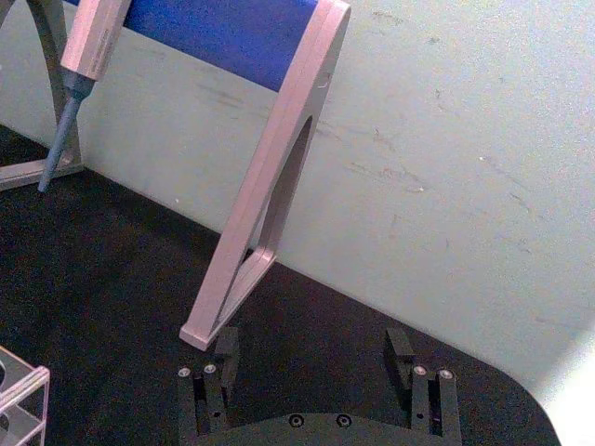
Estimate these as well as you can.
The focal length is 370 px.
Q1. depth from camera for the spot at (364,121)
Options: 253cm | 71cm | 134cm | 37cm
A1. 37cm

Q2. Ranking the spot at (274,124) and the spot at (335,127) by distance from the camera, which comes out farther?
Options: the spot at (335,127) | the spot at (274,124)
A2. the spot at (335,127)

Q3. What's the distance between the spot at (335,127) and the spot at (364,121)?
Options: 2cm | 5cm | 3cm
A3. 3cm

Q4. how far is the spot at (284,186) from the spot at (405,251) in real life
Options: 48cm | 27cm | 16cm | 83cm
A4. 16cm

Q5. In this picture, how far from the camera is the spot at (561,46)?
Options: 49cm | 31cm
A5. 31cm

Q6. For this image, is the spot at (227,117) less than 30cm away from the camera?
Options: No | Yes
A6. No

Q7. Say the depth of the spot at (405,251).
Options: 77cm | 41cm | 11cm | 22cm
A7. 41cm

